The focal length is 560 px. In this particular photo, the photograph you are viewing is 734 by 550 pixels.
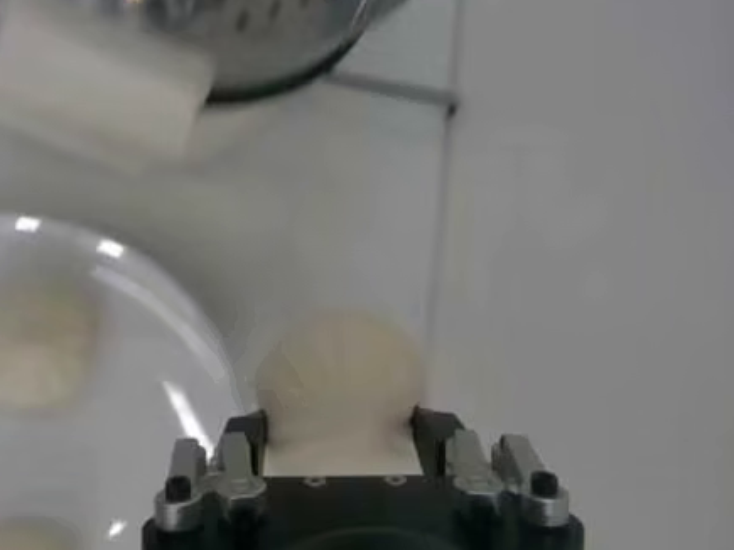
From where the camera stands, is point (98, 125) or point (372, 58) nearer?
point (98, 125)

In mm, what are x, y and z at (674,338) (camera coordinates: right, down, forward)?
(395, 83, 750)

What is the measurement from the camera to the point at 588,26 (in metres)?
0.719

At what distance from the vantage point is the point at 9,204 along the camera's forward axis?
14.22 inches

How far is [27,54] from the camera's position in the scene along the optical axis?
204 mm

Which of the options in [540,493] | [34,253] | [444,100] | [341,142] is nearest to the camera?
[540,493]

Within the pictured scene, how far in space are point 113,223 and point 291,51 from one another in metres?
0.215

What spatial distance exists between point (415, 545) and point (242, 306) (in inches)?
13.21

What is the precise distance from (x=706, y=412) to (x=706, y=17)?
0.558m

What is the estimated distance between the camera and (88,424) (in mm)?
369

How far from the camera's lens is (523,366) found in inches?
24.06

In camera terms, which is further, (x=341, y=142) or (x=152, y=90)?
(x=341, y=142)

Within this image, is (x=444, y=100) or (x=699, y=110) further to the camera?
(x=699, y=110)

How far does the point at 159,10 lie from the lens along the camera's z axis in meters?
0.219

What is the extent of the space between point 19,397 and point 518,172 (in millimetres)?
527

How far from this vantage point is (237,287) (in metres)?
0.445

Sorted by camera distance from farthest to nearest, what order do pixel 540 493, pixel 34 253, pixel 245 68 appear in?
pixel 34 253 → pixel 245 68 → pixel 540 493

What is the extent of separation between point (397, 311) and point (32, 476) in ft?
1.071

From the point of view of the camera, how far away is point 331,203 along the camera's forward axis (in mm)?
502

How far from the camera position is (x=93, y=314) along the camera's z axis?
0.373 meters

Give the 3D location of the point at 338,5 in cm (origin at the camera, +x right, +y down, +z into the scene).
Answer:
(-1.4, -12.5, 26.2)

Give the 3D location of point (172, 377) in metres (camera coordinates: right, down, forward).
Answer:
(-0.143, 0.075, 0.397)

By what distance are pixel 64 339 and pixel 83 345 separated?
0.013 meters
